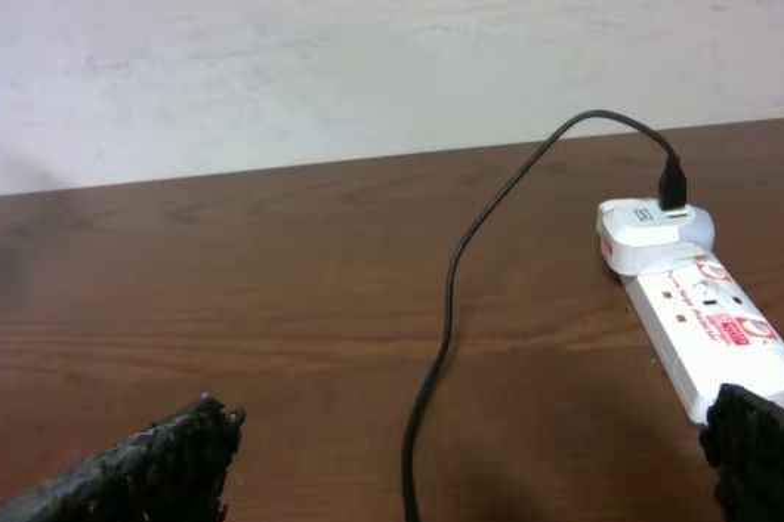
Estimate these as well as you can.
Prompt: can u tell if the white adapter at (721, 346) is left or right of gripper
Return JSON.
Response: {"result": "right"}

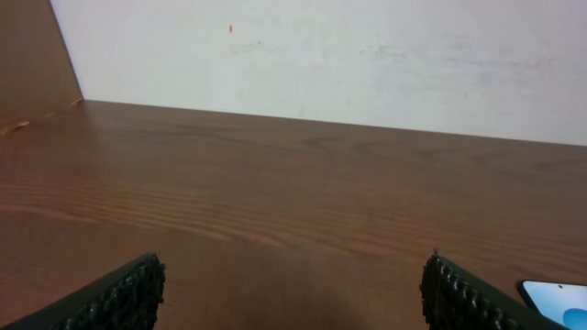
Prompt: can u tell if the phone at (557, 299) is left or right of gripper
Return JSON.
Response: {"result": "right"}

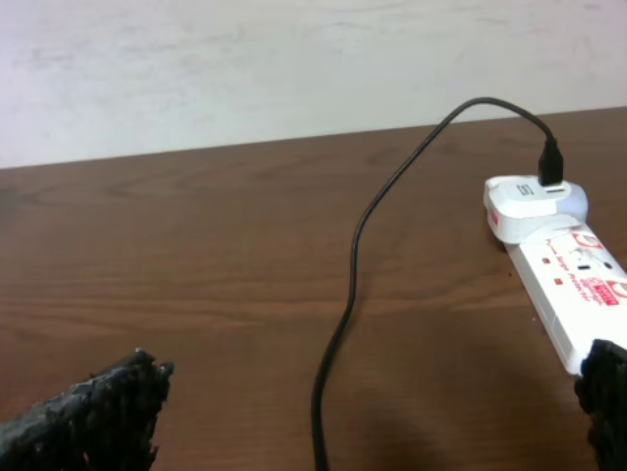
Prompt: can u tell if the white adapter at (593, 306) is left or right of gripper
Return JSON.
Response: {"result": "right"}

